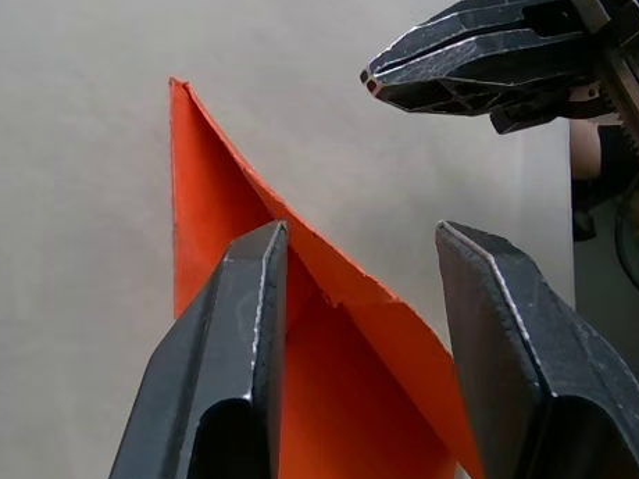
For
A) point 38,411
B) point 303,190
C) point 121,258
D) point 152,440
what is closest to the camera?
point 152,440

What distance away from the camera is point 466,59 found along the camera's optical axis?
0.479 ft

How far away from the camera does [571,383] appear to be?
6.2cm

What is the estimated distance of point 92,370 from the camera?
117mm

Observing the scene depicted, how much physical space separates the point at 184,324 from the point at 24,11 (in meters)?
0.12

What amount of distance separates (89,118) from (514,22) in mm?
124

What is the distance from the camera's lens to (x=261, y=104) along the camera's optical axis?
190 millimetres

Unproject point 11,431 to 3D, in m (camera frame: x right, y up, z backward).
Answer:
(-0.058, -0.036, -0.104)

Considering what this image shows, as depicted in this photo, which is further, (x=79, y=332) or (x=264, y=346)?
(x=79, y=332)

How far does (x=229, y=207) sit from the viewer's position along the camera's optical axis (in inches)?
6.23

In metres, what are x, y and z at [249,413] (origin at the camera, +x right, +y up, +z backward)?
(-0.008, -0.019, -0.062)

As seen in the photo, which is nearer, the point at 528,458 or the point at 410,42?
the point at 528,458

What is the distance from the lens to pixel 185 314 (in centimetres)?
7.3

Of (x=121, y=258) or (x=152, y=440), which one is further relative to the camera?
(x=121, y=258)

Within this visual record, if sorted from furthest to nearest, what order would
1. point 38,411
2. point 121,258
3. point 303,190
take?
1. point 303,190
2. point 121,258
3. point 38,411

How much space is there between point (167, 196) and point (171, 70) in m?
0.05

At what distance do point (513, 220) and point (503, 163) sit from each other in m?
0.04

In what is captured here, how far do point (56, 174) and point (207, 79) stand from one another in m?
0.06

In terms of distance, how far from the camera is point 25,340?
11.3cm

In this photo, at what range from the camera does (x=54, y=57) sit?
147mm

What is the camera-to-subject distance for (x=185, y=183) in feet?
0.50

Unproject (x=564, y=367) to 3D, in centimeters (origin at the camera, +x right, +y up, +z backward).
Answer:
(2.8, -1.5, -6.3)

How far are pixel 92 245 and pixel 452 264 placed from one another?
0.09m
